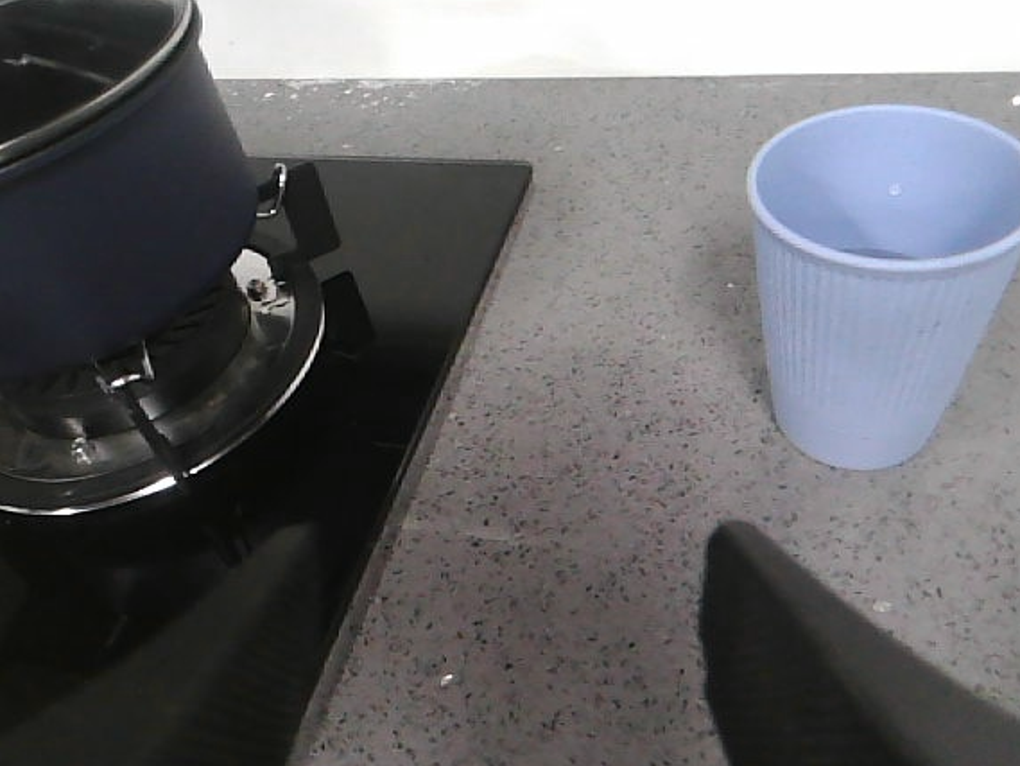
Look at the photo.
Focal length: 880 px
**Width across the pale blue cup, please. In meters, please. Digits only.**
0.077

**Of the pot and the pale blue cup, which has the smaller depth?**
pale blue cup

**how long is the pale blue cup
In meters, please. Digits only.**
0.116

